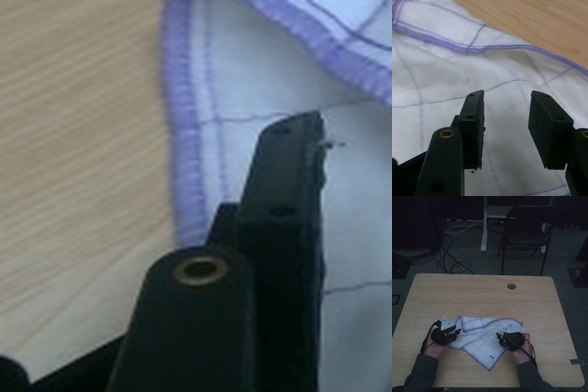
pixel (132, 212)-pixel (289, 221) closer to camera	pixel (289, 221)
camera depth of pixel (289, 268)	77 mm
measured depth of pixel (156, 78)	171 mm
pixel (167, 33) camera depth	174 mm
distance camera to pixel (239, 43)	168 mm
pixel (75, 158) distance to camera	164 mm
dist pixel (289, 221) to pixel (289, 268)	6 mm
